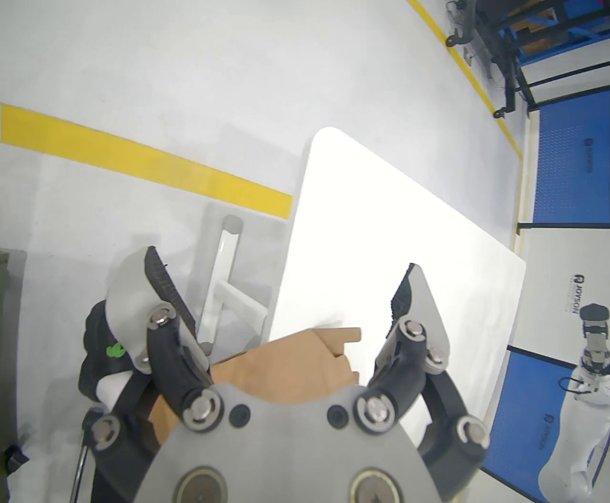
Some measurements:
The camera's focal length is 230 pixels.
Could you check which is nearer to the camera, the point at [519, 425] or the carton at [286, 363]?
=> The carton at [286, 363].
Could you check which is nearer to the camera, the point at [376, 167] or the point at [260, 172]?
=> The point at [376, 167].
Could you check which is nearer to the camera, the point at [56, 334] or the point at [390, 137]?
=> The point at [56, 334].
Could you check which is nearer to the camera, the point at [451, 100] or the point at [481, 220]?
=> The point at [451, 100].
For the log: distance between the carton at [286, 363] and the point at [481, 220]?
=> Approx. 251.8cm.
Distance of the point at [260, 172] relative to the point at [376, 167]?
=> Approx. 65.6cm.
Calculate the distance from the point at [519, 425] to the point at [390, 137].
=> Approx. 338.9cm.
